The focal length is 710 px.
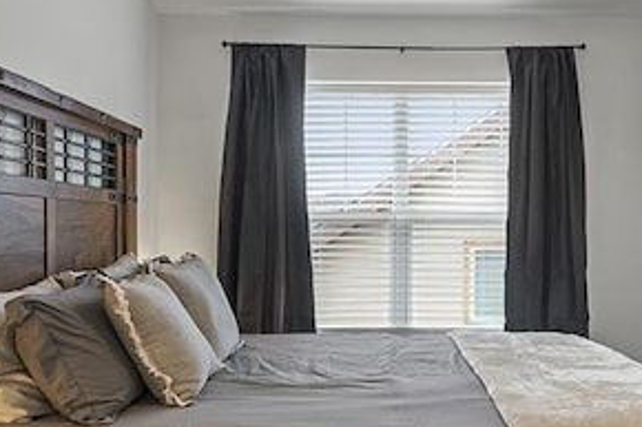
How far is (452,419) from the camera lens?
1.78 m

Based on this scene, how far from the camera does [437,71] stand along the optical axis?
158 inches

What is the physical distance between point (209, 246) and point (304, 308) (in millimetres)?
656

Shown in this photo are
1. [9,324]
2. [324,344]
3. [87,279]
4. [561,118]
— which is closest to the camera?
[9,324]

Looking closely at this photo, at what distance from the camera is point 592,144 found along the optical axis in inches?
156

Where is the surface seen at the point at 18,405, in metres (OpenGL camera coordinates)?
(-0.75, -0.49, -1.86)

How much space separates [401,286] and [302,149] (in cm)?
97

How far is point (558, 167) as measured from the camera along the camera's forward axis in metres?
3.86

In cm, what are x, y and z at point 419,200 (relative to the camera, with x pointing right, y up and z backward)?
(58, 7, -409)

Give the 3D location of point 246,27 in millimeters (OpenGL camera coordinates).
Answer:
(-394, 1028, -4079)

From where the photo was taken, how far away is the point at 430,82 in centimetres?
403

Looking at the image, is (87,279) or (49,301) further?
(87,279)

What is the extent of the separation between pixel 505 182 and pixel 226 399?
8.04 feet

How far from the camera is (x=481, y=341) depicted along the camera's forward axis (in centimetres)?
286

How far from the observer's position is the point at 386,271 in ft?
13.4

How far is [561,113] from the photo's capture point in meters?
3.87

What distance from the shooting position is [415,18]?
159 inches

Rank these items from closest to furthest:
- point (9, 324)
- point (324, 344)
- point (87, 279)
1. point (9, 324)
2. point (87, 279)
3. point (324, 344)

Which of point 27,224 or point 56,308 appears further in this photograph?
point 27,224

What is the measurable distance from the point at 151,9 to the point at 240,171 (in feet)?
3.30

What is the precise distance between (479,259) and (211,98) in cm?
177

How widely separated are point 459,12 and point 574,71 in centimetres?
72

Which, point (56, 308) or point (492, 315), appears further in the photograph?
point (492, 315)
